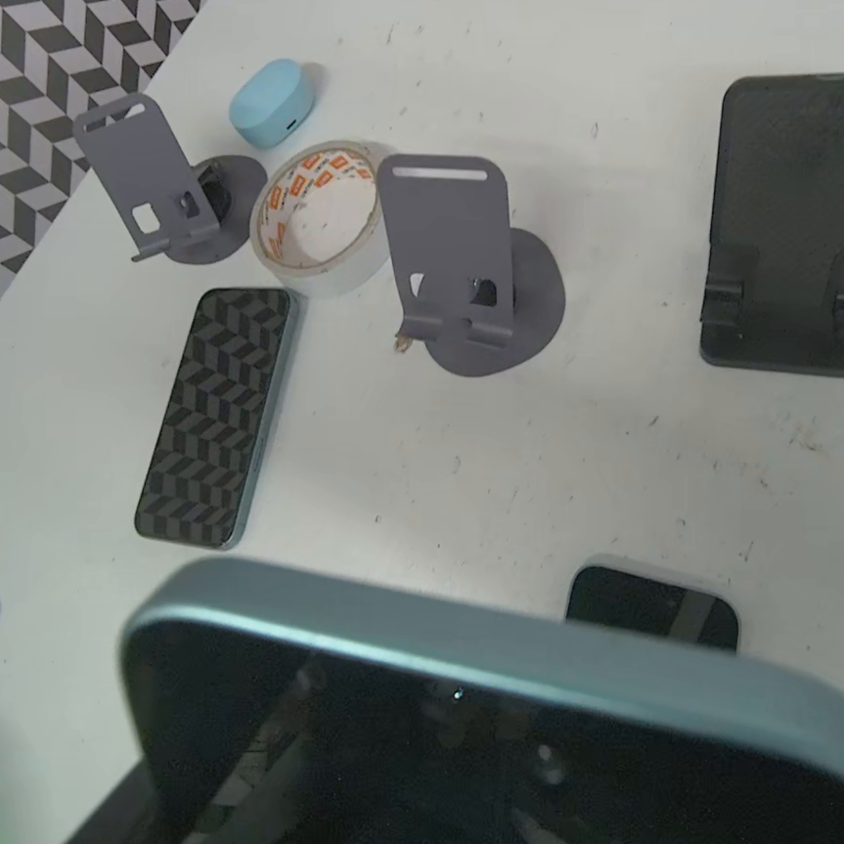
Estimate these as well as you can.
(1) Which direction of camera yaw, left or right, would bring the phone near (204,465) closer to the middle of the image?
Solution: left
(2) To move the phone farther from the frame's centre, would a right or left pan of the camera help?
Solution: right
